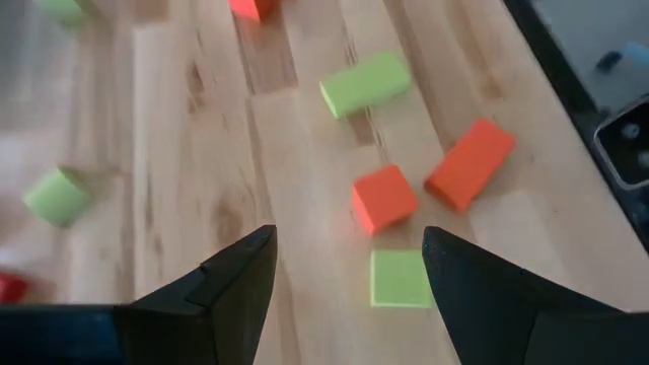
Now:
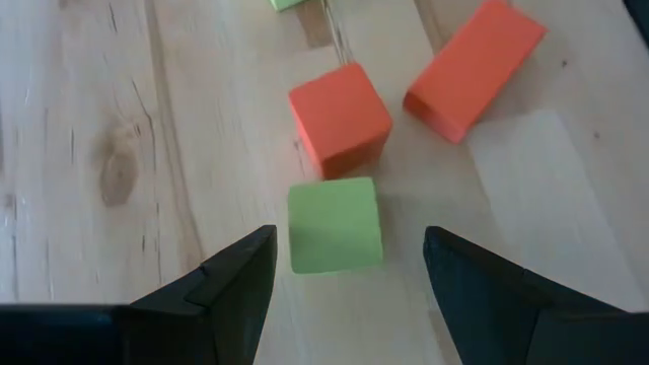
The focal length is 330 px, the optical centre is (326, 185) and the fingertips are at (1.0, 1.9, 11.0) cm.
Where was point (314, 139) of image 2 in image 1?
[371, 215]
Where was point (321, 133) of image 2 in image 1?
[375, 210]
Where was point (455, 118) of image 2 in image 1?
[459, 198]
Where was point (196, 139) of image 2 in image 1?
[283, 209]
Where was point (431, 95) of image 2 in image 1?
[442, 183]
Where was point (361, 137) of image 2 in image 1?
[399, 213]
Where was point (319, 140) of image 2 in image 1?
[374, 215]
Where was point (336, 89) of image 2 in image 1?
[383, 183]
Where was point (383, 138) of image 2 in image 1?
[412, 211]
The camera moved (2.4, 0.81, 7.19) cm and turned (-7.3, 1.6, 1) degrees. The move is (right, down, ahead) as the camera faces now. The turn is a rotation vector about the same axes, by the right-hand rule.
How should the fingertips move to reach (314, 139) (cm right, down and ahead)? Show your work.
Same point in image 1: (371, 215)
Lens distortion: small
Without the rotation = (371, 215) rotated by (7.3, -1.6, -1) degrees = (362, 172)
Shift in x = 362 - 314 = 48 px
Pixels from centre = 362 - 326 = 36 px
Depth = (focal length * move right - pixels from centre * move ahead) / shift = (330 * 2.4 - 36 * 7.19) / 48 = (792 - 258.84) / 48 = 533.16 / 48 = 11.1 cm
Right of the camera = (x - centre x) * depth / focal length = (314 - 326) * 11.1 / 330 = -0.4 cm
Down from the camera = (y - centre y) * depth / focal length = (139 - 185) * 11.1 / 330 = -1.5 cm
From the fingertips = (right, down, depth) - fingertips = (-0.4, -1.5, 11.1) - (1.0, 1.9, 11.0) = (-1.4, -3.4, 0.1) cm
Between the fingers? no
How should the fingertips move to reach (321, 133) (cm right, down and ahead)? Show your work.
Same point in image 1: (375, 210)
Lens distortion: small
Without the rotation = (375, 210) rotated by (7.3, -1.6, -1) degrees = (366, 167)
Shift in x = 366 - 321 = 45 px
Pixels from centre = 366 - 326 = 40 px
Depth = (focal length * move right - pixels from centre * move ahead) / shift = (330 * 2.4 - 40 * 7.19) / 45 = (792 - 287.6) / 45 = 504.4 / 45 = 11.2 cm
Right of the camera = (x - centre x) * depth / focal length = (321 - 326) * 11.2 / 330 = -0.2 cm
Down from the camera = (y - centre y) * depth / focal length = (133 - 185) * 11.2 / 330 = -1.8 cm
From the fingertips = (right, down, depth) - fingertips = (-0.2, -1.8, 11.2) - (1.0, 1.9, 11.0) = (-1.2, -3.7, 0.2) cm
Between the fingers? no
